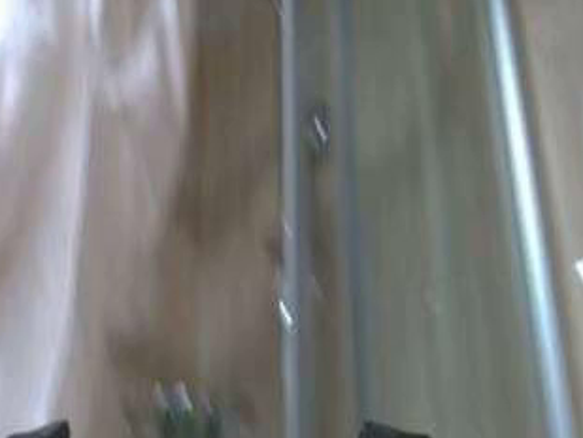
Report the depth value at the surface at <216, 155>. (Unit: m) 1.56 meters
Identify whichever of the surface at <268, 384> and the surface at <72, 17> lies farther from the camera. The surface at <268, 384>
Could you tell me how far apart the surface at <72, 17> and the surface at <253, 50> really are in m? 1.08 meters
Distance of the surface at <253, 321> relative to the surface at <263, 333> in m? 0.05 meters
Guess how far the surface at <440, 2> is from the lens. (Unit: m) 0.98 meters
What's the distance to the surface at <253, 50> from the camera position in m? 1.53 meters
